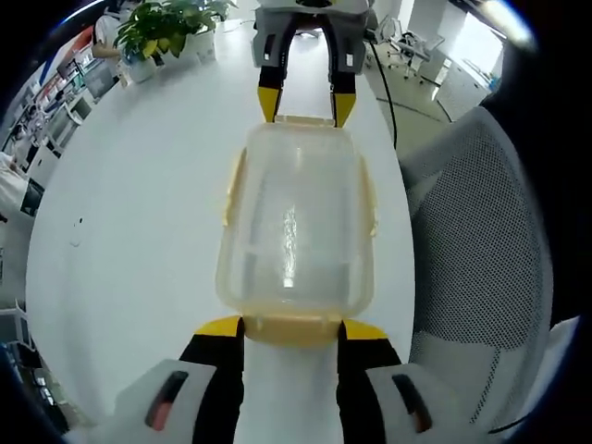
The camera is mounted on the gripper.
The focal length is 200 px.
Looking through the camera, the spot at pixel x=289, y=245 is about 180 mm away.
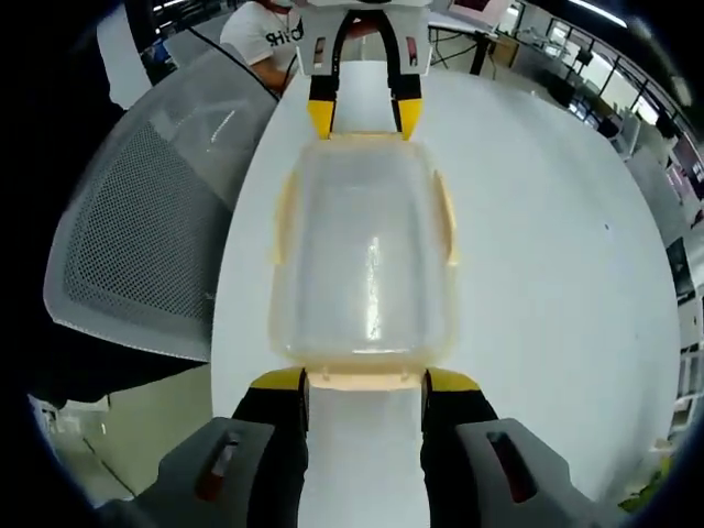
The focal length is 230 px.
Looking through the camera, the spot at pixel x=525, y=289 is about 200 mm away.
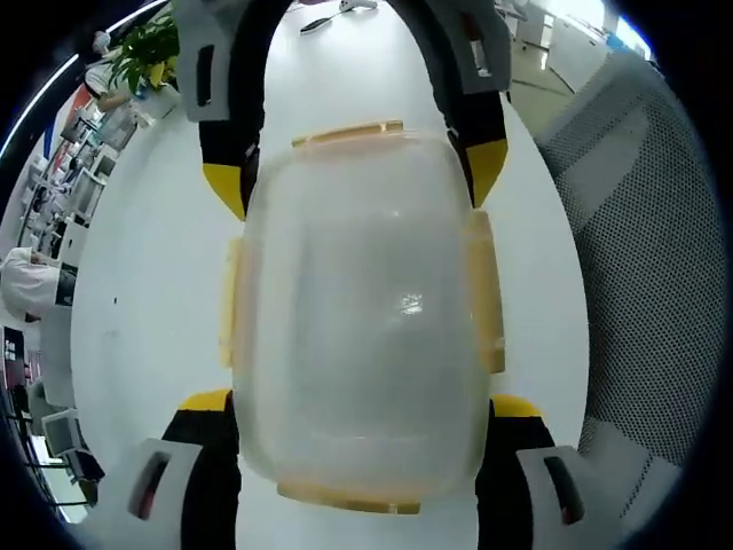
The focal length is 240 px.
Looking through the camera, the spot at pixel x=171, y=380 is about 185 mm away.
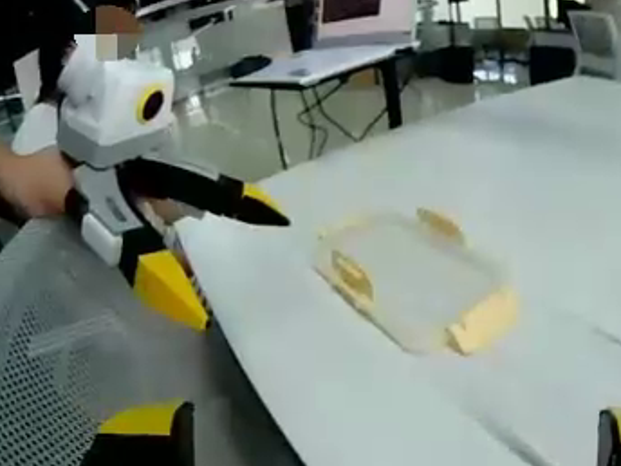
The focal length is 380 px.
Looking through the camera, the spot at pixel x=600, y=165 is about 397 mm away.
